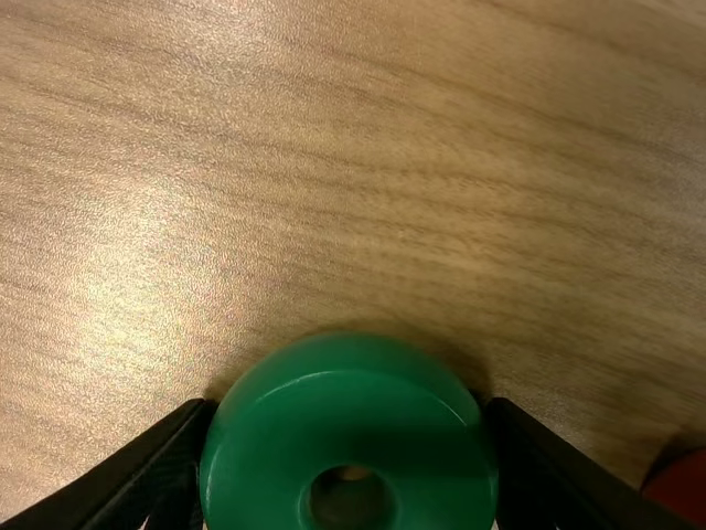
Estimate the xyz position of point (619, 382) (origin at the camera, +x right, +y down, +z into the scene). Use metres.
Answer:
(0.060, 0.025, 0.092)

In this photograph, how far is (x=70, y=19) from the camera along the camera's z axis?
82 mm

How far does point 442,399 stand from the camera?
0.243 ft

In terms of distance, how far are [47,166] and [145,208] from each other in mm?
22

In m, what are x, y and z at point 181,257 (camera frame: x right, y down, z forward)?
(-0.034, -0.002, 0.090)

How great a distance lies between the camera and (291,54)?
8.3 centimetres

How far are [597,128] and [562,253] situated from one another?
25 millimetres

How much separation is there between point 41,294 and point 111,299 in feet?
0.05

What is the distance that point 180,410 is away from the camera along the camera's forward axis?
8.5cm

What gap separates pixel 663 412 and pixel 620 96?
0.07 meters

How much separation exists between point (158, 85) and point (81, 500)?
0.07 m

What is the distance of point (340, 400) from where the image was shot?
0.237ft

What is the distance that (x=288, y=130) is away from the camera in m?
0.09

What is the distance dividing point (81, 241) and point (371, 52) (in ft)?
0.23

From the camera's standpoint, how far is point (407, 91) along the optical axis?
84mm

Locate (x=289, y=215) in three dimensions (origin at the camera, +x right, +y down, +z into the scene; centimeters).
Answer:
(-1.2, -1.0, 8.8)

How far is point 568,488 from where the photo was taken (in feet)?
0.20

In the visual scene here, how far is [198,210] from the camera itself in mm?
88
